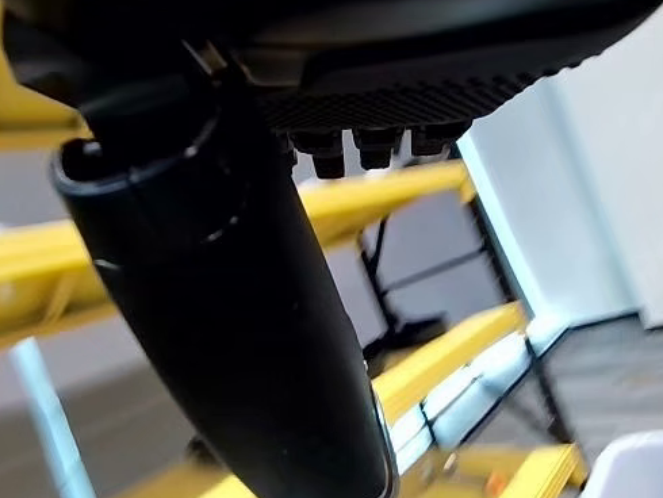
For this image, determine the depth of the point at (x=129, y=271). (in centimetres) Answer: 5.6
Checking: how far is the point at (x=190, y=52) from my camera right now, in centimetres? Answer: 5.0
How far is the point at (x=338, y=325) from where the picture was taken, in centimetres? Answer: 6.9
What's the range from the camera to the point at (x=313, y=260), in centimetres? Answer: 6.4
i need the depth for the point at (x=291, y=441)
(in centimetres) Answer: 7.3
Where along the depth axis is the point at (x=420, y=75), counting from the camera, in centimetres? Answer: 5.8
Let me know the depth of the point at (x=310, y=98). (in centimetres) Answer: 6.4
